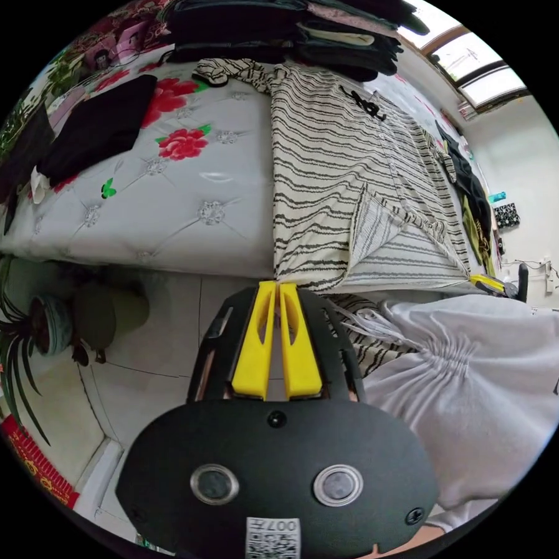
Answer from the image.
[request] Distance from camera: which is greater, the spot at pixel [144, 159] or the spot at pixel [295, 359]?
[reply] The spot at pixel [144, 159] is farther.
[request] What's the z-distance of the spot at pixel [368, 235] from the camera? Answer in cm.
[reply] Depth: 23.2 centimetres.
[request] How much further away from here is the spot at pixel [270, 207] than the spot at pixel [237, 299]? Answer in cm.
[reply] It's 10.3 centimetres farther away.
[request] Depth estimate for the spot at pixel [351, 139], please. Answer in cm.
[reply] 26.0 centimetres.
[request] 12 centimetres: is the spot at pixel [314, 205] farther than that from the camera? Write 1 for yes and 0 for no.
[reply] 1
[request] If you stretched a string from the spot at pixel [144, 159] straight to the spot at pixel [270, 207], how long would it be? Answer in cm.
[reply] It comes to 19.6 centimetres.
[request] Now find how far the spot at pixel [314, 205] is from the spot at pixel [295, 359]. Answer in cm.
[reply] approx 20.1 centimetres
